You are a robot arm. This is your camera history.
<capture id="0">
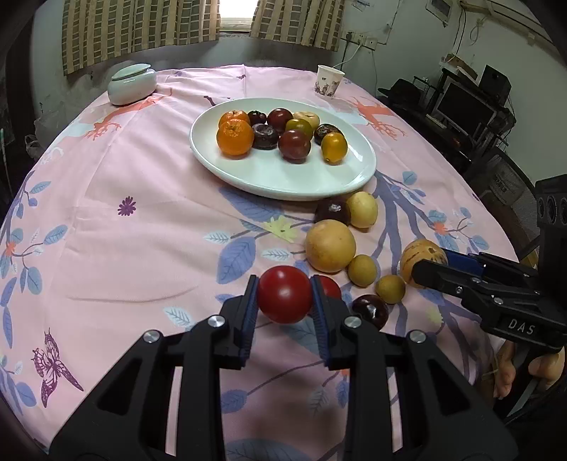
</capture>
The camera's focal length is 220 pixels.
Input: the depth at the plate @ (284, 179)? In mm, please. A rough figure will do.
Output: 250mm.
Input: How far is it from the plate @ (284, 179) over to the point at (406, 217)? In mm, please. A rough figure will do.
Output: 166mm.
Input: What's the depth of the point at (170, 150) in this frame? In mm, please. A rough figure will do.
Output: 261mm.
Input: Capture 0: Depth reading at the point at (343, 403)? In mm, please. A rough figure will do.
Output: 106mm.
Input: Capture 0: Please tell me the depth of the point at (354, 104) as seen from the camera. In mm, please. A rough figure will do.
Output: 486mm.
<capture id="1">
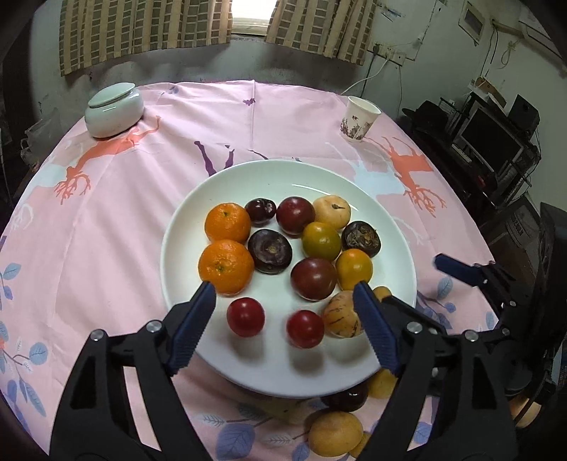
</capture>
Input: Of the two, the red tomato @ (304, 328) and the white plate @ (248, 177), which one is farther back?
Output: The white plate.
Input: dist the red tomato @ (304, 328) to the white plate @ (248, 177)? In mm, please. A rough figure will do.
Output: 178mm.
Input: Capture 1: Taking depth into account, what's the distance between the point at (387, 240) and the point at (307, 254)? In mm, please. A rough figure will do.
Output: 107mm.
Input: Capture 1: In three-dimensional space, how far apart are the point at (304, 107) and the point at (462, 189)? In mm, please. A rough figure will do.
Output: 830mm.
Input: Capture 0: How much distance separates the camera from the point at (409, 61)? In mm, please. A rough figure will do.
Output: 987mm.
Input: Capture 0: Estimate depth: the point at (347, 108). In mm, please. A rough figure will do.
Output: 462mm.
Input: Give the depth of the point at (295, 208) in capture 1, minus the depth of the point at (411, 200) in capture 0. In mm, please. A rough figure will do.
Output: -61mm.
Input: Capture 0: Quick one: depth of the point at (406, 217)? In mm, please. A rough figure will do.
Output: 252mm.
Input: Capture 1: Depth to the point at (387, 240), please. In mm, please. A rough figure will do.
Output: 241mm.
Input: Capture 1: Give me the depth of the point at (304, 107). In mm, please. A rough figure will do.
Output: 466mm.
